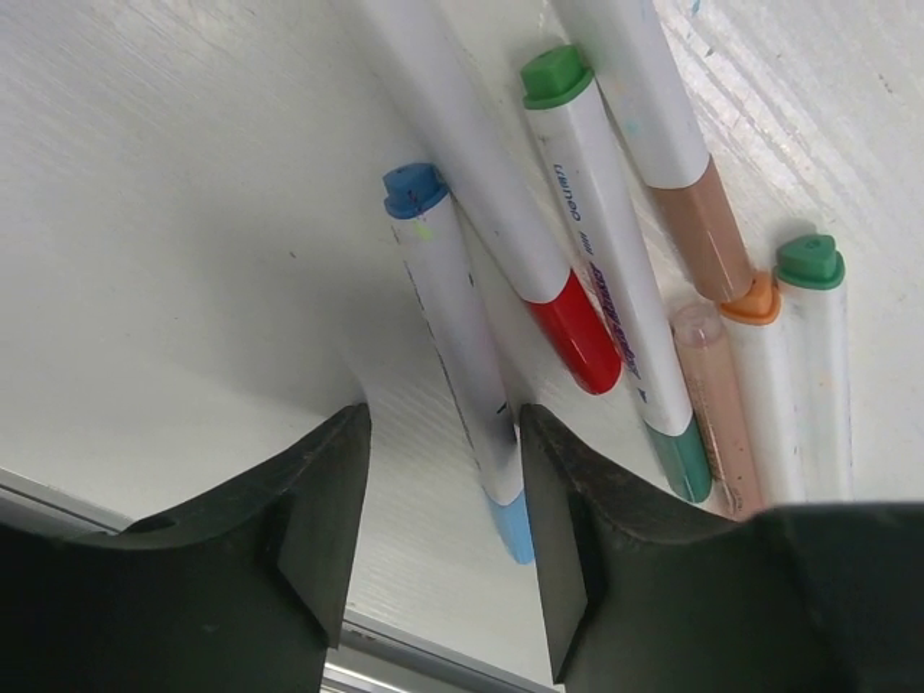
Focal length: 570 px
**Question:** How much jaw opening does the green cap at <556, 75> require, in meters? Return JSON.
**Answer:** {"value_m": 0.011}

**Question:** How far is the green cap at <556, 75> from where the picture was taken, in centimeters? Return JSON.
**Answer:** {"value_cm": 9.4}

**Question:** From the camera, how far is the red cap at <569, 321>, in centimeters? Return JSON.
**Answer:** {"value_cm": 12.3}

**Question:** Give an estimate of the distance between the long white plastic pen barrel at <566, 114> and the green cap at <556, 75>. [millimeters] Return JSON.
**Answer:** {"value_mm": 6}

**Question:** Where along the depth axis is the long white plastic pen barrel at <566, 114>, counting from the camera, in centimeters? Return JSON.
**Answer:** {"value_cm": 9.7}

